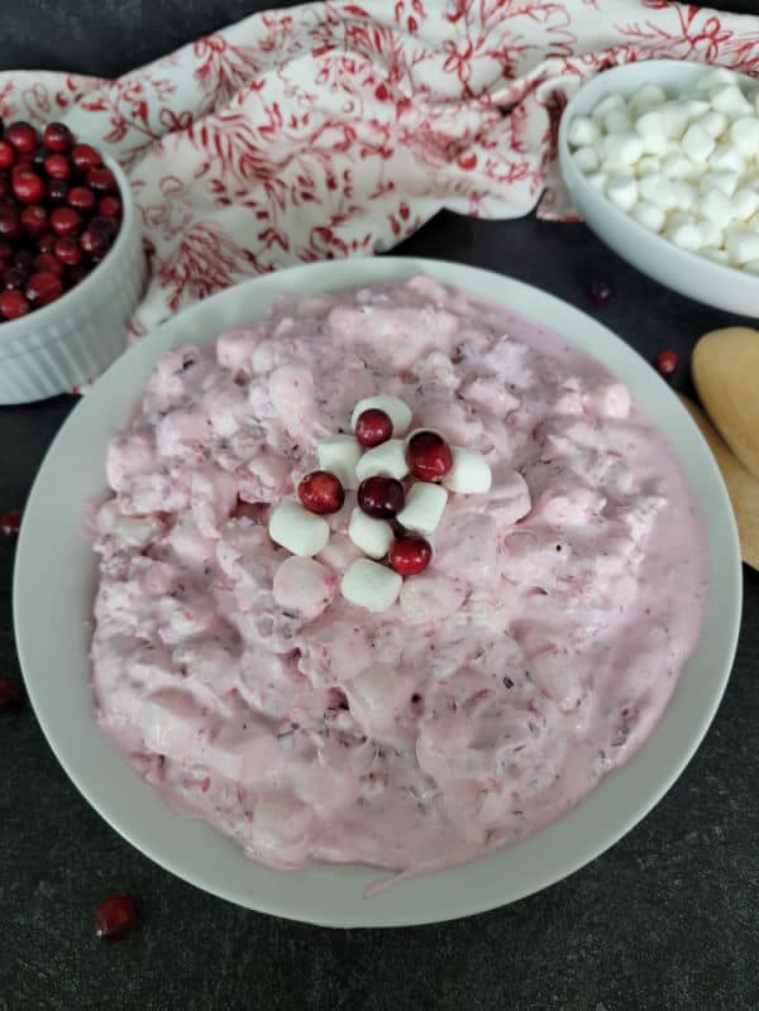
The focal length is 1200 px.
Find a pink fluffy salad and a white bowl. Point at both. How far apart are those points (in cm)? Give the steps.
Pink fluffy salad: at (456, 636), depth ≈ 35.2 cm
White bowl: at (328, 885), depth ≈ 32.7 cm
Gap in the image plane ≈ 7.5 cm
Depth gap = 35.2 - 32.7 = 2.5 cm
Straight-line distance = √(gap in the image plane² + depth gap²) = √(7.5² + 2.5²) = 7.9 cm
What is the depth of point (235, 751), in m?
0.34
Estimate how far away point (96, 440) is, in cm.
40.0
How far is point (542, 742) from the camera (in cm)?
33.9
